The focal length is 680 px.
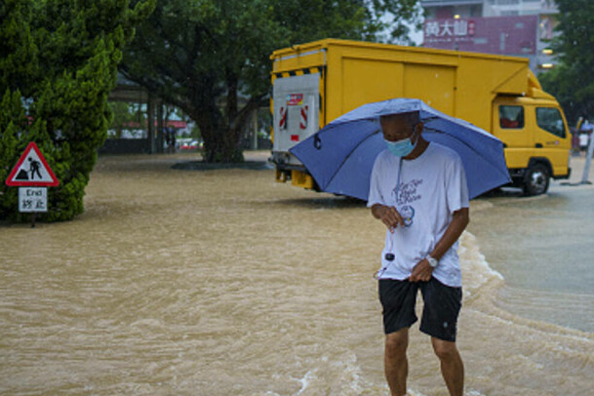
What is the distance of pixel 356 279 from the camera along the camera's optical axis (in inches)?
281

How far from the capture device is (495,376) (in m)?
4.31

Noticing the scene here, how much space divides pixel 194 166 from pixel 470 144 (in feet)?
75.9

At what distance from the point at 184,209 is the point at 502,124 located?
24.1 feet

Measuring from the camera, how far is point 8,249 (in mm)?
8717

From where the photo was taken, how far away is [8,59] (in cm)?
1034

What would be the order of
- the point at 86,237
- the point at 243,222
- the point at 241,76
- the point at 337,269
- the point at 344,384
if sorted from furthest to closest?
the point at 241,76 > the point at 243,222 > the point at 86,237 > the point at 337,269 > the point at 344,384

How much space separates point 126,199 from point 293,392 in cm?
1147

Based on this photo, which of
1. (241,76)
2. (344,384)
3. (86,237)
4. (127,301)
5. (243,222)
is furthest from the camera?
(241,76)

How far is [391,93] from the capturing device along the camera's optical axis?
13.6 metres

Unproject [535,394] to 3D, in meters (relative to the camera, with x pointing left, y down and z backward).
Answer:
(-1.44, 1.19, -3.99)

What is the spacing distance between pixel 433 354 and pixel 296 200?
1047 cm

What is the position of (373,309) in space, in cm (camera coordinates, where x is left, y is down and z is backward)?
(-67, 97, -592)

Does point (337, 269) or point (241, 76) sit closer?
point (337, 269)

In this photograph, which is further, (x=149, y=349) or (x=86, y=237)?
(x=86, y=237)

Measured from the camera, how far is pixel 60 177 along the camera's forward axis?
35.5 ft

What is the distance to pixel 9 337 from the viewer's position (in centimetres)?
525

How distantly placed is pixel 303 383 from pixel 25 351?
6.66ft

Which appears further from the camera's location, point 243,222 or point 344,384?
point 243,222

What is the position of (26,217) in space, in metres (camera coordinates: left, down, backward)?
(4.14, 0.31, -10.99)

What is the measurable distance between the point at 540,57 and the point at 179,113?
41595 millimetres

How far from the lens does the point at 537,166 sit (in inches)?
641

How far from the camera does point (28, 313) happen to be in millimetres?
5889
